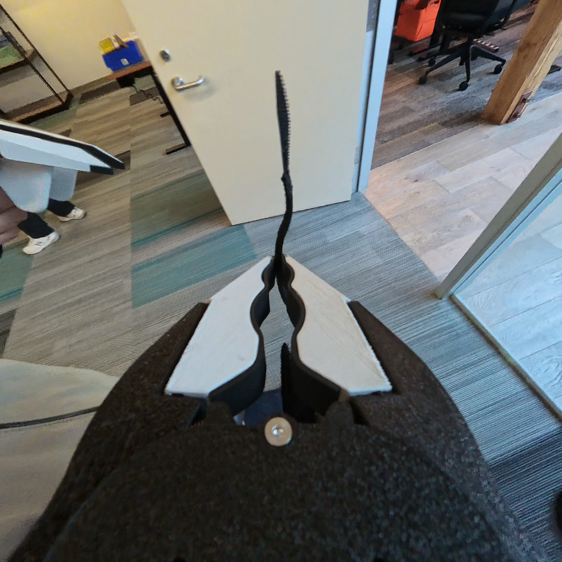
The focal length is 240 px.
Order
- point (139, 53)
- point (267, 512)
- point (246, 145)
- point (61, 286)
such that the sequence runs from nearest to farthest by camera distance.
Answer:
1. point (267, 512)
2. point (246, 145)
3. point (61, 286)
4. point (139, 53)

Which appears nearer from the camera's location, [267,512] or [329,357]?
[267,512]

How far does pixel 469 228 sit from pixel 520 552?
5.934ft

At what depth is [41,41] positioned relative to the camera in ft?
12.277

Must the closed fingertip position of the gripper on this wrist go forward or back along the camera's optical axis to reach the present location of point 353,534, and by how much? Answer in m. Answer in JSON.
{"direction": "back", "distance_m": 0.114}

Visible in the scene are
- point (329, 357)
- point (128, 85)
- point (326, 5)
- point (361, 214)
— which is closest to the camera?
point (329, 357)

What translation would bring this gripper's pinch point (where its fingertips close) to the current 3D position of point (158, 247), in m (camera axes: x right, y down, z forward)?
(-0.966, -0.247, 1.708)

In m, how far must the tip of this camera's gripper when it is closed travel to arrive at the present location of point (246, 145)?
1.400

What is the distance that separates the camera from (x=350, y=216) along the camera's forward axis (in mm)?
1655

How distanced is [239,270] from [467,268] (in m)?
1.228

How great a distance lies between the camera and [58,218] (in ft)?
7.657

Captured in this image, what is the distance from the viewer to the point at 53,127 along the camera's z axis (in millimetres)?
3726

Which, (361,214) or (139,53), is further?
(139,53)

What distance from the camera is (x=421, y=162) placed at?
178.8cm

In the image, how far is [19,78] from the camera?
3.902 meters

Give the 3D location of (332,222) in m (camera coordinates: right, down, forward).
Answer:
(0.363, -0.414, 1.657)

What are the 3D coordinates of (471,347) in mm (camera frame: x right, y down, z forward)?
(901, 317, 1118)

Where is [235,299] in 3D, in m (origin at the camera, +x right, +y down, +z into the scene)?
(-0.018, 0.008, 0.096)

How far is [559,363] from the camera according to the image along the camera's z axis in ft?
3.341

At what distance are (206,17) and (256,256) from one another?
1.119m

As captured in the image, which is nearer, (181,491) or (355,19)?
(181,491)

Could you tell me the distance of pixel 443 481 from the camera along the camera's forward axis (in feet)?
0.146

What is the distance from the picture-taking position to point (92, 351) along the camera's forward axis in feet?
4.854

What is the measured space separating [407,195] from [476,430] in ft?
4.564

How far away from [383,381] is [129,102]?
202.19 inches

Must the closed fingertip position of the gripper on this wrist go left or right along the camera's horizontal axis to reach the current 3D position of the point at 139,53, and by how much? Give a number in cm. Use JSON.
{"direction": "left", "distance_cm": 118.4}

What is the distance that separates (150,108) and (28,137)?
433.9cm
